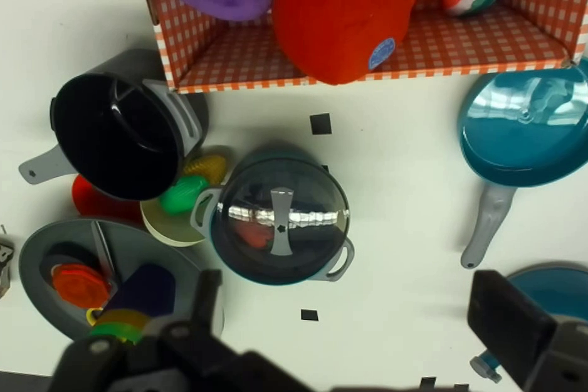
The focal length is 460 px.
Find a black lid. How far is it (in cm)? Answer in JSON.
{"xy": [252, 250], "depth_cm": 41.8}
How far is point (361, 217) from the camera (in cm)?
48.4
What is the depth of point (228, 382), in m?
0.090
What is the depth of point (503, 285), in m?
0.140
